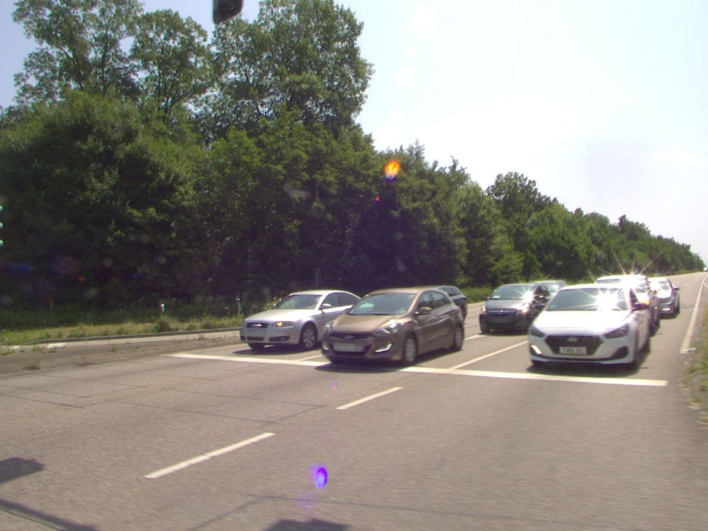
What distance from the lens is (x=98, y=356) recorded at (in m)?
12.9

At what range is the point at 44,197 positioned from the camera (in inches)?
1064

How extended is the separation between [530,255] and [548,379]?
62.1m

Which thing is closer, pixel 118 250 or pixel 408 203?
pixel 118 250

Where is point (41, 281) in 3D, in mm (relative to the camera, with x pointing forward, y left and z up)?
(28148, 15421, -788)

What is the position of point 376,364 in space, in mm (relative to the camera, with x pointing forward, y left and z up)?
(11265, -461, -1873)

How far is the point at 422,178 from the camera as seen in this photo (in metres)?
39.5

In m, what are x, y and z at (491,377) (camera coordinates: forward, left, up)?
(9.50, -2.30, -1.80)

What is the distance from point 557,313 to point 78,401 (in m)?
8.12

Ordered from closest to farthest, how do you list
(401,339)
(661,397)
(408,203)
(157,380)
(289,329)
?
(661,397) → (157,380) → (401,339) → (289,329) → (408,203)

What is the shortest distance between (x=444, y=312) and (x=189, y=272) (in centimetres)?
1926

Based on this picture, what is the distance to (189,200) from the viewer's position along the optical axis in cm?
3114

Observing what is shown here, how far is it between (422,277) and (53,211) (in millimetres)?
23255

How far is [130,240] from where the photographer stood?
27.5 metres

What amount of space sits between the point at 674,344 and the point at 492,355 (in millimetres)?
4485

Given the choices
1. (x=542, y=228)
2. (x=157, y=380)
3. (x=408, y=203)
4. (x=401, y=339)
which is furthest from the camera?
(x=542, y=228)

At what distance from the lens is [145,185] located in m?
29.0

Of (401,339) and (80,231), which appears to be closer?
(401,339)

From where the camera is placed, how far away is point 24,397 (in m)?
8.43

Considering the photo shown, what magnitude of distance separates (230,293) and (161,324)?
28.9ft

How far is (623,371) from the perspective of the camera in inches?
383

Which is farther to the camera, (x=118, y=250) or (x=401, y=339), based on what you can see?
(x=118, y=250)

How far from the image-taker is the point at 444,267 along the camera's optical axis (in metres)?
40.2
